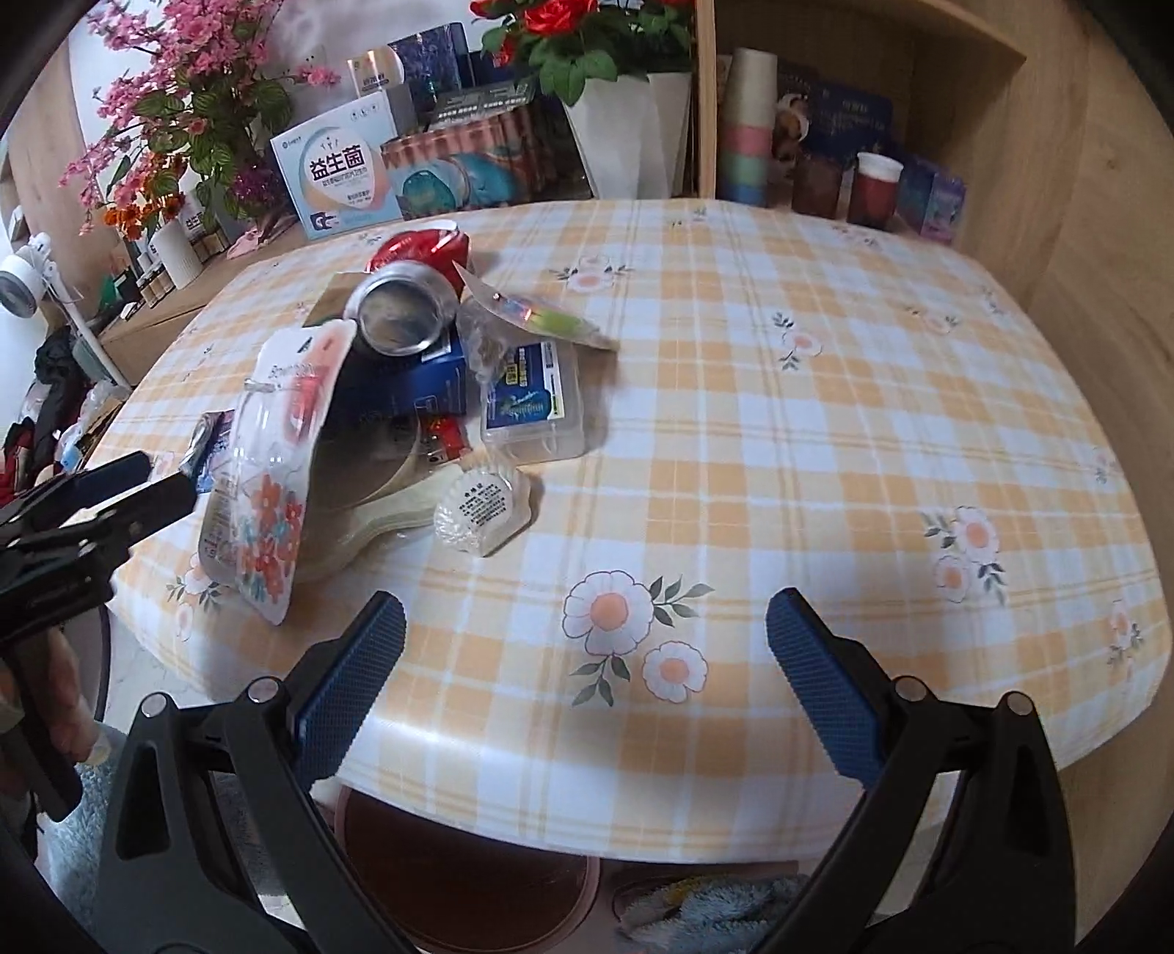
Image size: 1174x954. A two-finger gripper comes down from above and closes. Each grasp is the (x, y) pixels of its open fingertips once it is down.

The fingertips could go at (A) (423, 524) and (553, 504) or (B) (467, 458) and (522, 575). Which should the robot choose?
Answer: A

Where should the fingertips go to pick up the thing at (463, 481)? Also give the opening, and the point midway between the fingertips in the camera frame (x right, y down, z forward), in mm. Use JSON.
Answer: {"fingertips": [[429, 550], [542, 476]], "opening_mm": 69, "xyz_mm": [-51, 21, 222]}

